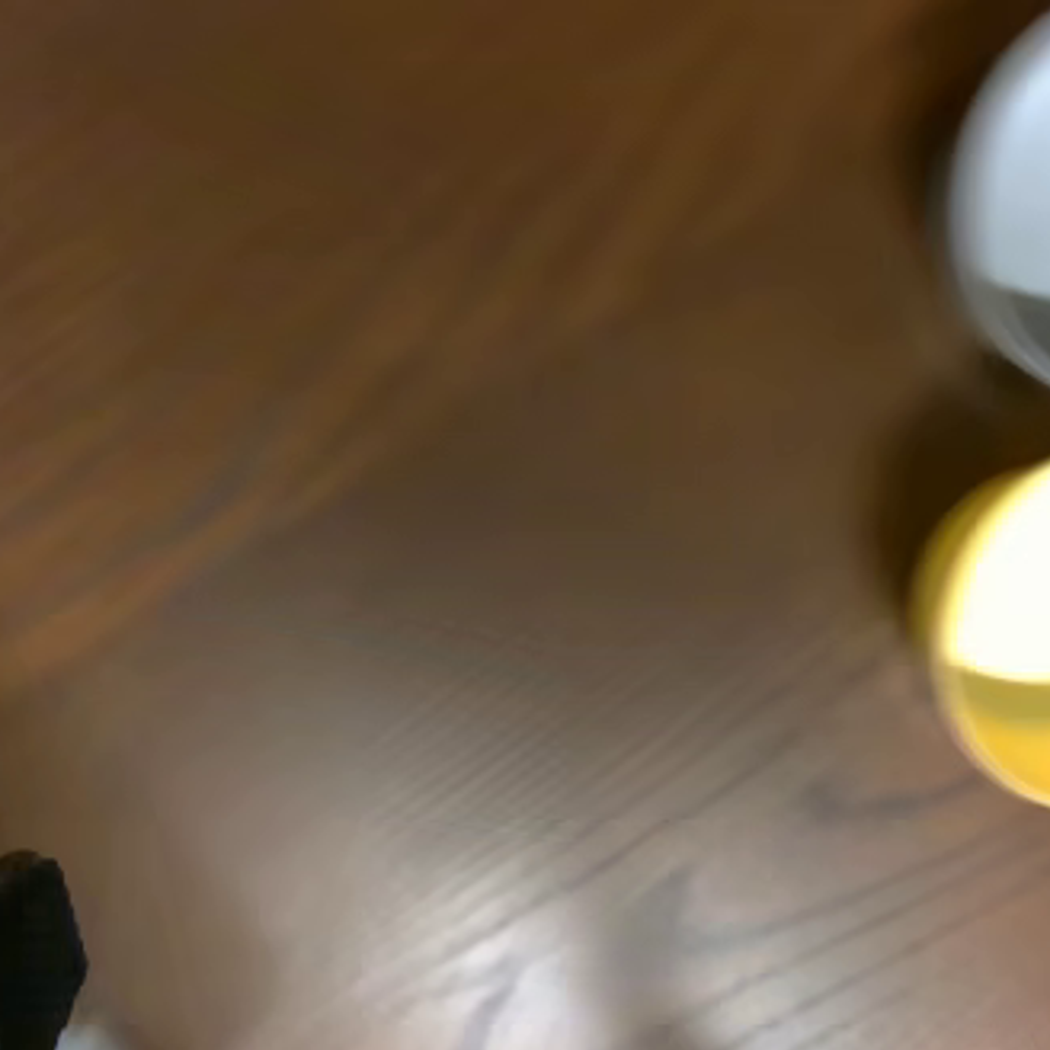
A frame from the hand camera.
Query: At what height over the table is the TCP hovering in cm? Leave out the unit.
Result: 25.6
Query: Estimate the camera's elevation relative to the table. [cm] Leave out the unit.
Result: 34.2
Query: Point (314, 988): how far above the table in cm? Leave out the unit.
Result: 0.0
